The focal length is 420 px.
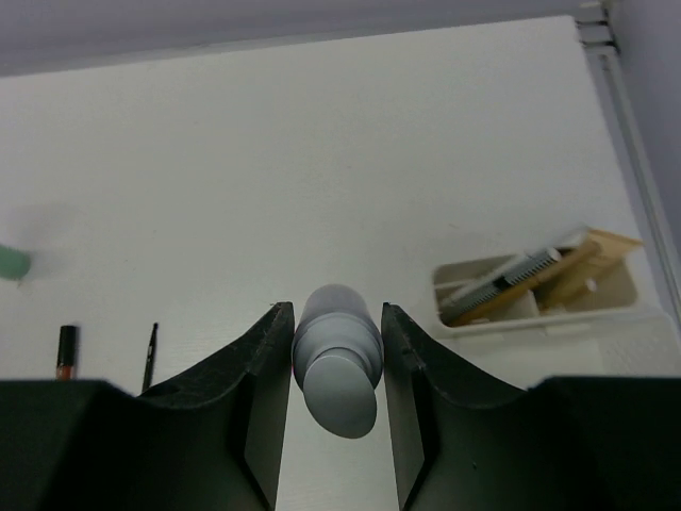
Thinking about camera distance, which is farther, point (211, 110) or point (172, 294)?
point (211, 110)

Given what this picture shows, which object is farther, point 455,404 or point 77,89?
point 77,89

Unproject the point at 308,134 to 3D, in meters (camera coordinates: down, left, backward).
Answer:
(-0.128, 0.031, -0.449)

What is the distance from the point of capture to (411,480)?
0.287ft

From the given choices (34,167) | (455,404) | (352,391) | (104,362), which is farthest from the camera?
(34,167)

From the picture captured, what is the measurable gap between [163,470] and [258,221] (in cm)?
38.4

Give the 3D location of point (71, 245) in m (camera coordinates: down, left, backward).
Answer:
(-0.009, 0.273, -0.427)

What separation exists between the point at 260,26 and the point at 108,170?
244 millimetres

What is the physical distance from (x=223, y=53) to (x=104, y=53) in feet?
0.49

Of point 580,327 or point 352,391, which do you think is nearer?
point 352,391

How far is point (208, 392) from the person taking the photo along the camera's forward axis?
0.239 ft

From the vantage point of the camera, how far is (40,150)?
1.511ft

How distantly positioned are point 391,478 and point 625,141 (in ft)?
1.40

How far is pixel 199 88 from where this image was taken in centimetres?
47.3

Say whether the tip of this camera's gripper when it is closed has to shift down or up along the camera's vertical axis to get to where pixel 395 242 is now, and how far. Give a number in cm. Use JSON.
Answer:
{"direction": "up", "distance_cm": 3.2}

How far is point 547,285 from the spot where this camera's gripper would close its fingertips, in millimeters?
206

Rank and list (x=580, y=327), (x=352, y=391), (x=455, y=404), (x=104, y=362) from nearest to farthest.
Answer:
(x=455, y=404) → (x=352, y=391) → (x=580, y=327) → (x=104, y=362)

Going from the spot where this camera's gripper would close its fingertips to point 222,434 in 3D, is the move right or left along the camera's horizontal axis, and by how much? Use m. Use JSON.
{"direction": "left", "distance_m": 0.017}

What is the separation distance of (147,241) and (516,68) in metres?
0.44

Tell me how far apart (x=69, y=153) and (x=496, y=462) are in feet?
1.75

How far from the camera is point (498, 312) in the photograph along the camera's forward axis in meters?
0.29

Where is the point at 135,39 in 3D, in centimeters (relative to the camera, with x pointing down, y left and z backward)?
(-25.7, 24.2, -49.8)

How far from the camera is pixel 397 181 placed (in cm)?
43.0

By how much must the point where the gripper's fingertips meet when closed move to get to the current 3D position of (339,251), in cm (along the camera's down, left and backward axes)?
(-2.3, -0.3, -26.3)

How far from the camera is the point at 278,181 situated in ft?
1.43

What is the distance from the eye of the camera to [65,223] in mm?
435

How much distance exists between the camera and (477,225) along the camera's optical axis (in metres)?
0.41
